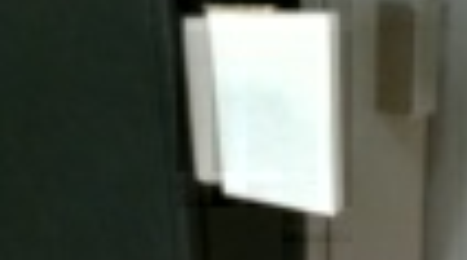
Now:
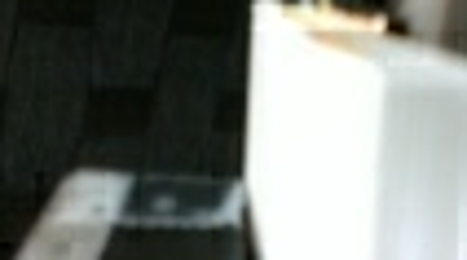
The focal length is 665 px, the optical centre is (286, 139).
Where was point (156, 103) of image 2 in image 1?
out of view
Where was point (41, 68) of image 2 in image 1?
out of view
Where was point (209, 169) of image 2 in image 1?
out of view
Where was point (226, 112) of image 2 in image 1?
out of view
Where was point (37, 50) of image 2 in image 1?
out of view
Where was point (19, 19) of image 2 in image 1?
out of view
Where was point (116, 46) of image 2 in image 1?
out of view
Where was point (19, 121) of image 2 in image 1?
out of view
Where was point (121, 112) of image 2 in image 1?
out of view
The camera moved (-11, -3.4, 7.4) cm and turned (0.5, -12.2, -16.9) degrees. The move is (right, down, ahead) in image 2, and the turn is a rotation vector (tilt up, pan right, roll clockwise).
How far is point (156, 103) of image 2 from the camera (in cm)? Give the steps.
Same point in image 1: out of view, so can't triangulate
Depth ~ 35.6 cm
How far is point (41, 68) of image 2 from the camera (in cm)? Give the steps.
Same point in image 1: out of view, so can't triangulate
Depth ~ 32.1 cm
